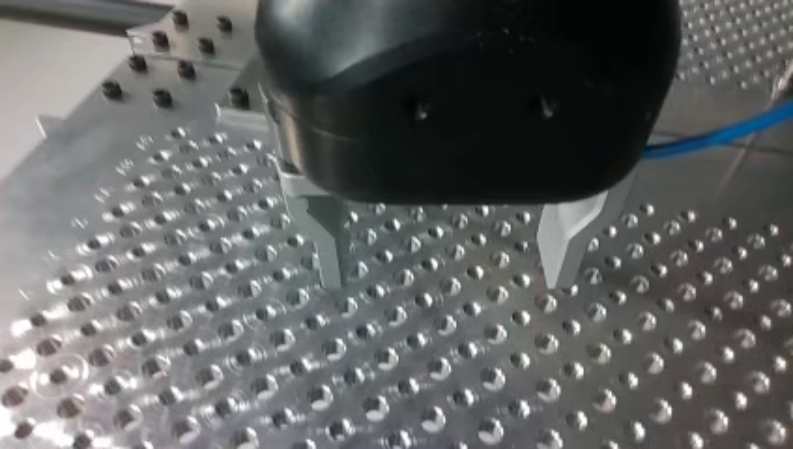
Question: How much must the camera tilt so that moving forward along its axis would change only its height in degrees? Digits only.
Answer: 45

